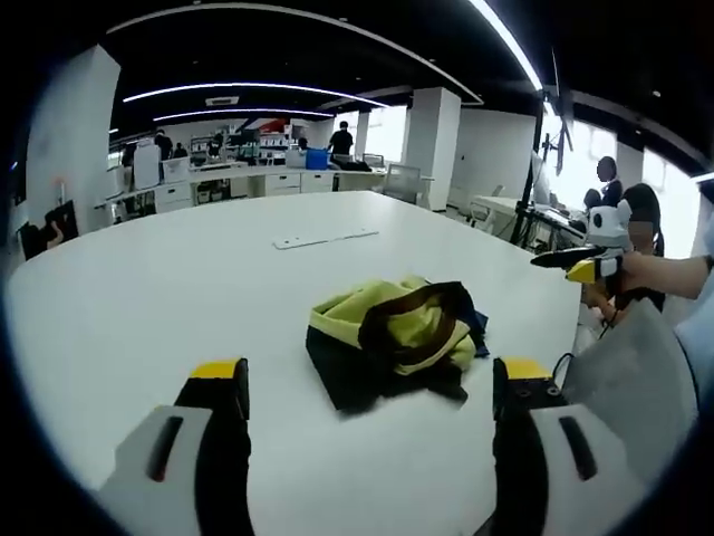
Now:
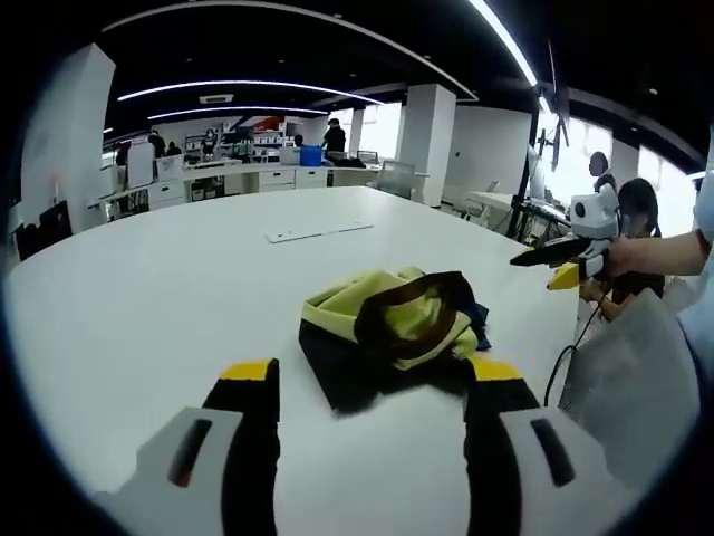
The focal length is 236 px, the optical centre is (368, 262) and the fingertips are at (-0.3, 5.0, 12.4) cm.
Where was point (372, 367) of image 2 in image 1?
[375, 372]
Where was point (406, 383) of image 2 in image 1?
[407, 387]
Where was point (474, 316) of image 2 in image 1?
[473, 324]
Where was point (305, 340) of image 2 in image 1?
[311, 345]
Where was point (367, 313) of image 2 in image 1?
[371, 321]
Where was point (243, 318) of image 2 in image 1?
[251, 323]
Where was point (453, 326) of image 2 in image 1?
[452, 334]
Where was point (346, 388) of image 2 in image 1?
[350, 391]
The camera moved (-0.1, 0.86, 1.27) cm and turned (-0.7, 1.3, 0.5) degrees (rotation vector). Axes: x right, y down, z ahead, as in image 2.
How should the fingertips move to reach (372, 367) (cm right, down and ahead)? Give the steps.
Same point in image 1: (375, 372)
Lens distortion: small
Without the rotation = (375, 372) rotated by (0.7, -1.3, -0.5) degrees = (371, 368)
Shift in x = 371 - 372 = -1 px, too small to triangulate
Estimated depth: about 20.8 cm
Right of the camera: about 0.4 cm
Down from the camera: about 10.0 cm
From the fingertips = (right, down, depth) - fingertips = (0.4, 10.0, 20.8) - (-0.3, 5.0, 12.4) = (0.7, 5.0, 8.4) cm
Between the fingers? no
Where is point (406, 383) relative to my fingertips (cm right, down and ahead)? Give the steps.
Same point in image 1: (407, 387)
Lens distortion: too large to triangulate
Estimated depth: about 21.6 cm
Right of the camera: about 3.9 cm
Down from the camera: about 12.4 cm
From the fingertips = (right, down, depth) - fingertips = (3.9, 12.4, 21.6) - (-0.3, 5.0, 12.4) = (4.2, 7.4, 9.2) cm
Between the fingers? no
